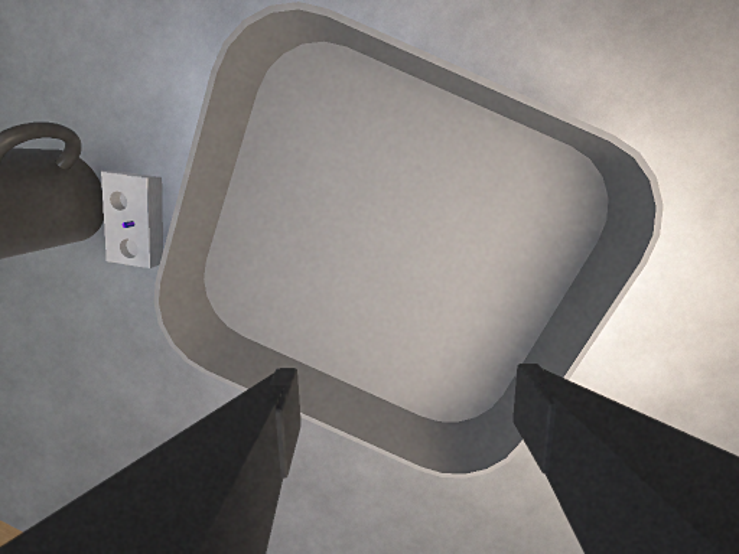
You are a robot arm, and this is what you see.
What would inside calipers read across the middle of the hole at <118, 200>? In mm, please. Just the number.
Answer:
15
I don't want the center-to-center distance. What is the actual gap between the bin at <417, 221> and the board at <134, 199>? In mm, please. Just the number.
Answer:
35
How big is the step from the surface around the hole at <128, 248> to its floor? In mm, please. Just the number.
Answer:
8
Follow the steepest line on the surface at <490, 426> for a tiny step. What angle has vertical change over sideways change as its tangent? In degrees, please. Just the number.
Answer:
90
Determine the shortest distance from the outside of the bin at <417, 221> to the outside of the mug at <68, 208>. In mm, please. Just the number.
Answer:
90
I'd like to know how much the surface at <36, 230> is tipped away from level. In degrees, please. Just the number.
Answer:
90
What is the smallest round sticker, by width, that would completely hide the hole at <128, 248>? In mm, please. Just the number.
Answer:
16
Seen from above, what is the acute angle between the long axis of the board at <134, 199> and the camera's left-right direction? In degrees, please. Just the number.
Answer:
83
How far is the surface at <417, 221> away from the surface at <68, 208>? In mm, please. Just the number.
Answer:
259
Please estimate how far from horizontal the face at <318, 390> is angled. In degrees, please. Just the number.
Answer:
90
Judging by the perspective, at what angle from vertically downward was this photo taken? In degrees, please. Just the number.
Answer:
17
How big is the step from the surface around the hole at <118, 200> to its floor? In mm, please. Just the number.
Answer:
11
